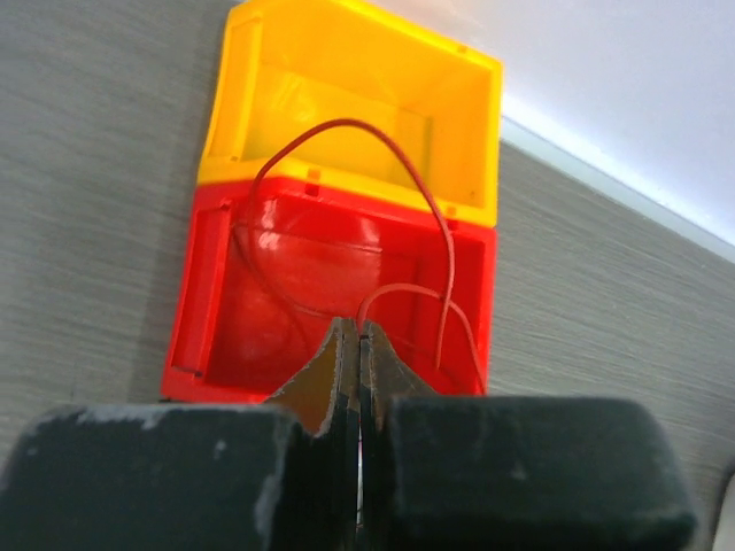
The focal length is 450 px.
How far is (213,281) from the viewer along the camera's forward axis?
0.796ft

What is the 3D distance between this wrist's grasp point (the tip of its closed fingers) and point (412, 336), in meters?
0.189

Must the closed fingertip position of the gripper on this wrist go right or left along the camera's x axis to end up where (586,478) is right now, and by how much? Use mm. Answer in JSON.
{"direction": "right", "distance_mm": 19}

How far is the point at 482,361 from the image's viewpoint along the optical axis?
272 mm

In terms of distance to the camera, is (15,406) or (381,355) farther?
(15,406)

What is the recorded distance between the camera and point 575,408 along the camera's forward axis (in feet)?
0.115

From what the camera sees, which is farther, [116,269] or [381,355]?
[116,269]

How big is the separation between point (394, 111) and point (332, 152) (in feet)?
0.217

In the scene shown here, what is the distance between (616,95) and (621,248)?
0.155 metres

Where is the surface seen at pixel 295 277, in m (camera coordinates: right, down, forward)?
(-0.049, 0.000, 0.306)

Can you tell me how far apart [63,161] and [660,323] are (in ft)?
1.740

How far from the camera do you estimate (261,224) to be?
29.3 cm

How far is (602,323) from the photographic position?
423 millimetres

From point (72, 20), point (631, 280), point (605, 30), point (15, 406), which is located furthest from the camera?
point (631, 280)

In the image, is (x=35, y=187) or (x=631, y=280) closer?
(x=35, y=187)

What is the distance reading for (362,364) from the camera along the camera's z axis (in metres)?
0.102

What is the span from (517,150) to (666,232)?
8.35 inches

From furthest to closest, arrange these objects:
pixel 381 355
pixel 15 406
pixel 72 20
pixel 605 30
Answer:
1. pixel 605 30
2. pixel 72 20
3. pixel 15 406
4. pixel 381 355

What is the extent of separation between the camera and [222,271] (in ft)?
0.808

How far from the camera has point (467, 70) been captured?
305 mm

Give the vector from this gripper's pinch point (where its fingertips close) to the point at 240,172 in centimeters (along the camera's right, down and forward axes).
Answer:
(-6.7, -7.6, 9.9)

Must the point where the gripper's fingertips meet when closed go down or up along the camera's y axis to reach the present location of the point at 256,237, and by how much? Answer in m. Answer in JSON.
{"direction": "up", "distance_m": 0.045}

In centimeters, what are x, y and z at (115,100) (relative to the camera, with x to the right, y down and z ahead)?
(-15.7, -11.0, 27.7)

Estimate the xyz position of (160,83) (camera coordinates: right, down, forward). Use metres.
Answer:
(-0.135, -0.126, 0.289)

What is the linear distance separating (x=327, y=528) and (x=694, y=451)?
0.530 meters

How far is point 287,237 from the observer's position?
30.7 cm

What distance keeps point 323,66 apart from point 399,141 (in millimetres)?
81
